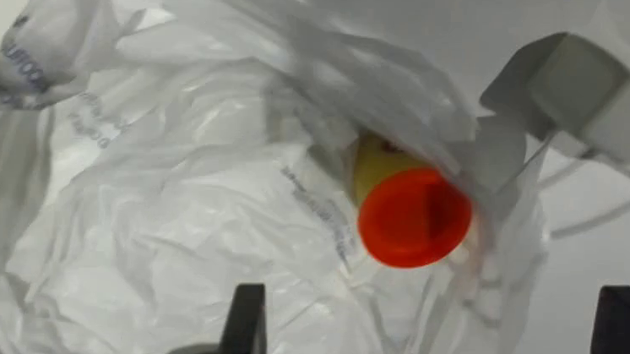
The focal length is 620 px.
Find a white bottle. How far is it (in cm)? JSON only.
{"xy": [629, 121], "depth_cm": 25.7}
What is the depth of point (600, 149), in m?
0.265
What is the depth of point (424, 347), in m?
0.330
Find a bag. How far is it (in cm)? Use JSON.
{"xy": [178, 243], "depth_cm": 32.0}
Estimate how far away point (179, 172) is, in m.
0.294
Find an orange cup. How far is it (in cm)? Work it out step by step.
Position in the image: (406, 205)
Edges: (352, 185), (459, 244)
Size in the image = sqrt((459 - 352)**2 + (244 - 185)**2) = 122 px
Actual size ~ 5.5 cm
Distance from the camera = focal length * actual size / size in the image = 620 * 5.5 / 122 = 28.0 cm
